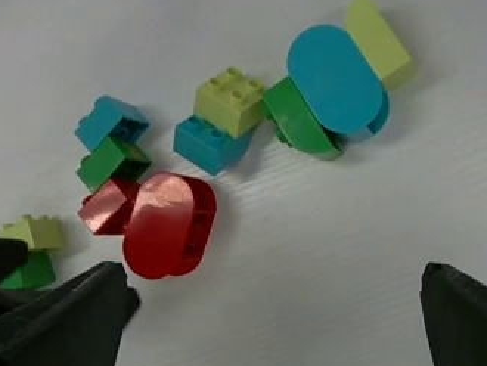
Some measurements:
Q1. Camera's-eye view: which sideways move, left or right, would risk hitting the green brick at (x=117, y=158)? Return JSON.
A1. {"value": "left"}

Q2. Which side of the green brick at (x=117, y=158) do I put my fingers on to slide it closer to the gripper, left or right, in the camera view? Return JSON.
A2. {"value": "left"}

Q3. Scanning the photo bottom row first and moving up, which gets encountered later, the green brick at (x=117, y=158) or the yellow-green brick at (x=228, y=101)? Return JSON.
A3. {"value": "the yellow-green brick"}

